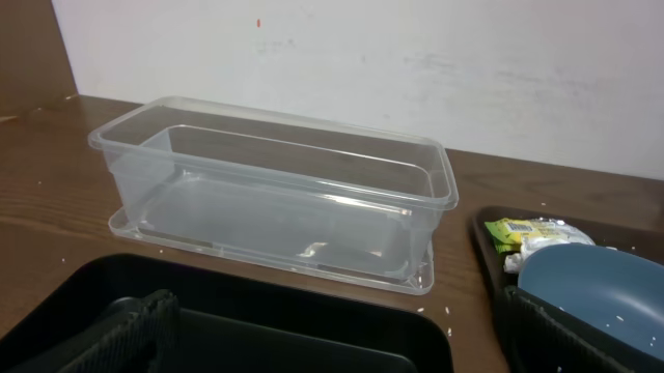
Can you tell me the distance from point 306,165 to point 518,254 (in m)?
0.250

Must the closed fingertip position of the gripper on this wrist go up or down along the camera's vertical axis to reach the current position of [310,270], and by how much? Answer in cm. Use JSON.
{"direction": "down", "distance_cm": 4.6}

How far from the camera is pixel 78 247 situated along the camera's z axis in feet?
1.050

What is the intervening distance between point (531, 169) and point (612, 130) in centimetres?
14.9

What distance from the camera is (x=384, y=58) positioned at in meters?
0.542

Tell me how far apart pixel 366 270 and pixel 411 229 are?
0.068 m

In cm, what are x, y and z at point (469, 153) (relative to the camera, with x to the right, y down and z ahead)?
(24.3, -6.1, 60.6)

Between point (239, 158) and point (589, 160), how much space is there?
0.603 meters

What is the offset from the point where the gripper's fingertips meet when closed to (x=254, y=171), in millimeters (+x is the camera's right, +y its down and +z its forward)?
(-63, -47, 176)

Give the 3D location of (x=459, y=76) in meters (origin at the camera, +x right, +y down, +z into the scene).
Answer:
(0.202, -0.181, 0.545)

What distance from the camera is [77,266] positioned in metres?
0.301

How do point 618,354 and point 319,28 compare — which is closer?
point 618,354

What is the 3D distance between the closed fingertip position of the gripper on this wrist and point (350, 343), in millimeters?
187

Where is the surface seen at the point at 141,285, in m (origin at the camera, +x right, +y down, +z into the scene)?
(-0.155, 0.079, 0.269)

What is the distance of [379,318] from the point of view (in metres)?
0.247

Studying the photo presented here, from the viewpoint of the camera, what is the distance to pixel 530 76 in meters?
0.535

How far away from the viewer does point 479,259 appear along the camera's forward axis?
0.366 m

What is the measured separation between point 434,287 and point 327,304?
0.127 meters

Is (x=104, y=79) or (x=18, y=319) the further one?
(x=104, y=79)

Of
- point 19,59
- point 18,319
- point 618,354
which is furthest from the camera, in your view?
point 19,59

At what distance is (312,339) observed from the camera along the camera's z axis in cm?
26.2

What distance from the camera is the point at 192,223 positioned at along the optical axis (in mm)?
328

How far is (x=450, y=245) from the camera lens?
381mm

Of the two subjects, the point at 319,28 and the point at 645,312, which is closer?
the point at 645,312

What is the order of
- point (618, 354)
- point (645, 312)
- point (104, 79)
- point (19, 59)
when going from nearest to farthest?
point (618, 354)
point (645, 312)
point (19, 59)
point (104, 79)

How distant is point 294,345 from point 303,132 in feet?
0.736

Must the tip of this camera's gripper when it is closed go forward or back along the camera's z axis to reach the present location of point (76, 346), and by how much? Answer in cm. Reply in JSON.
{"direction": "back", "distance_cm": 3.2}
